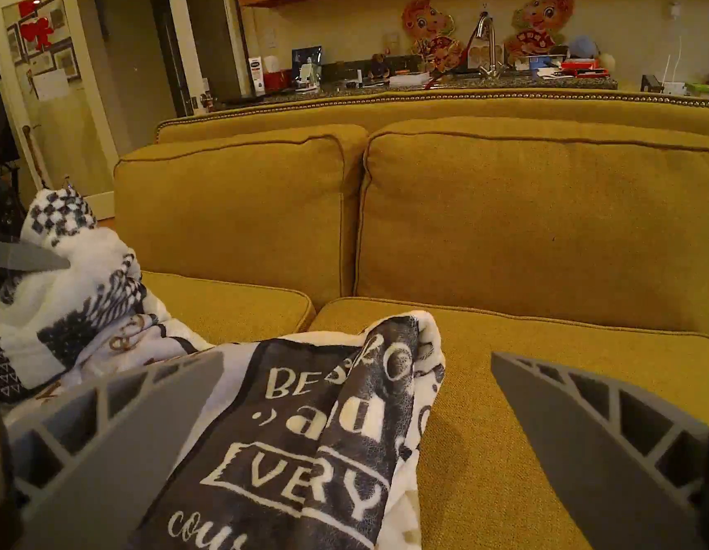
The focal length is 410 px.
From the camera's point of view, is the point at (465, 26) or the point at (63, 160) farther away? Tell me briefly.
It's the point at (63, 160).
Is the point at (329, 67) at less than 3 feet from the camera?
no
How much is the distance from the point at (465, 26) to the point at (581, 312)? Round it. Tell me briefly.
Straight line: 6 feet.
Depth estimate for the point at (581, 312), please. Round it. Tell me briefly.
About 2 feet from the camera.
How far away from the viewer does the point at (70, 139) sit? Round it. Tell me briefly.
The camera is 10 feet from the point at (70, 139).
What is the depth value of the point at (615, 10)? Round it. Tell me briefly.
Estimated at 5 feet.
